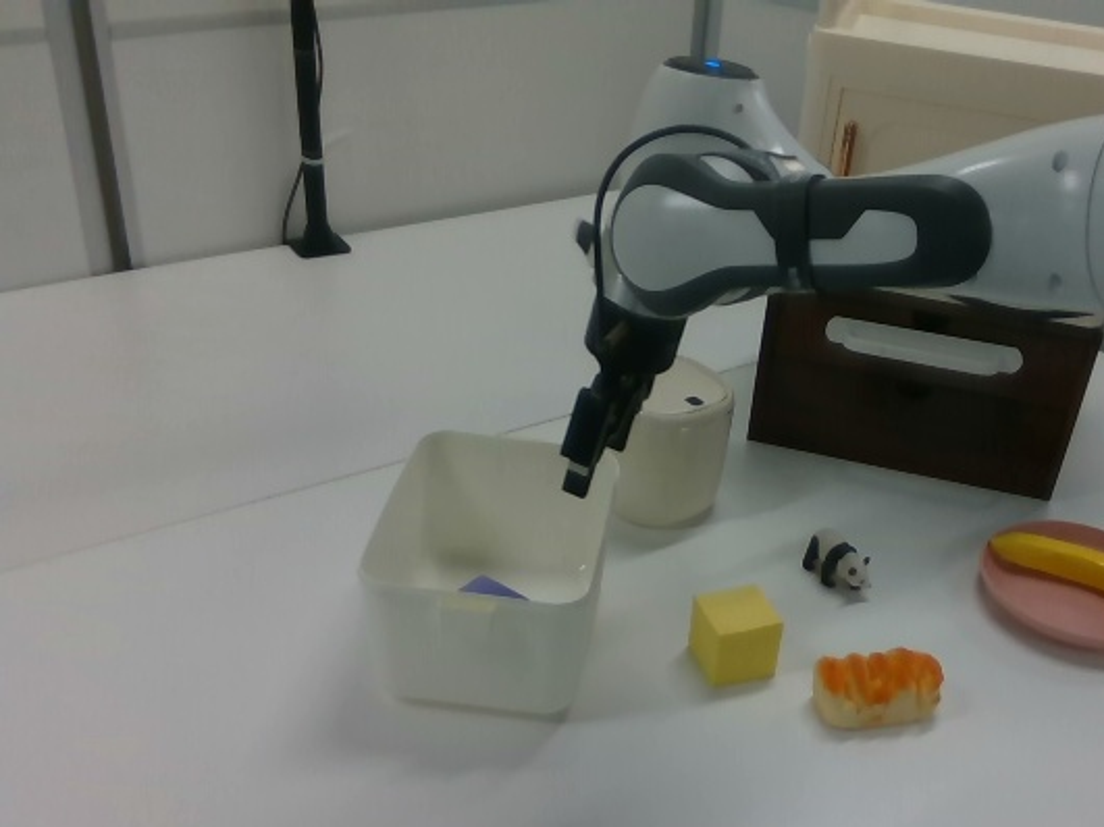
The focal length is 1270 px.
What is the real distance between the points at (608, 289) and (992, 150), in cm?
33.3
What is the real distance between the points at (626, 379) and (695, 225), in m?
0.236
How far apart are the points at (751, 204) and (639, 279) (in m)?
0.093
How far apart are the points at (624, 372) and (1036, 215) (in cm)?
38.0
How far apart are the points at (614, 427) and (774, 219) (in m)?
0.299
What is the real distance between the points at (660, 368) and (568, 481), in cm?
11.8
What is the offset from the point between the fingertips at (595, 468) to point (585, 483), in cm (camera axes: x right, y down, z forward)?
-0.6, 1.3, -5.0
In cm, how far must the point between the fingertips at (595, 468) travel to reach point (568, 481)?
5.8
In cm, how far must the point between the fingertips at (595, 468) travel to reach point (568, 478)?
5.9
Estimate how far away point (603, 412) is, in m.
0.962
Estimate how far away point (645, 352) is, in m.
0.969
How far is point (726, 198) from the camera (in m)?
0.761
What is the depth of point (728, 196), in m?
0.760
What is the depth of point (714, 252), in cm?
77.0
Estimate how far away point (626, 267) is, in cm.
80.7
